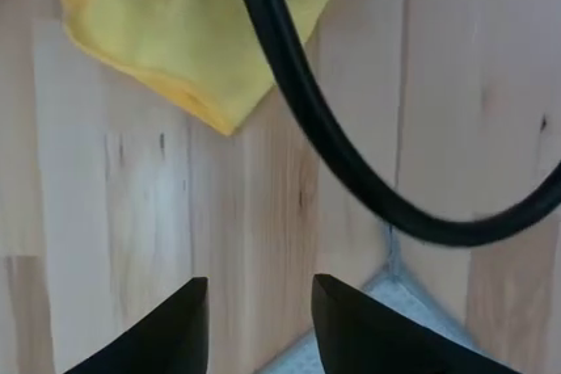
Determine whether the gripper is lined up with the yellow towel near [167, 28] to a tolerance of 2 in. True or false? False.
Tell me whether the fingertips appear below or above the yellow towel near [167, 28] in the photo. Below.
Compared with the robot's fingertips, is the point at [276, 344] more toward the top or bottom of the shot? Bottom.
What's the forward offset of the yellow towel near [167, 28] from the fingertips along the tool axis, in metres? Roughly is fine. 0.16
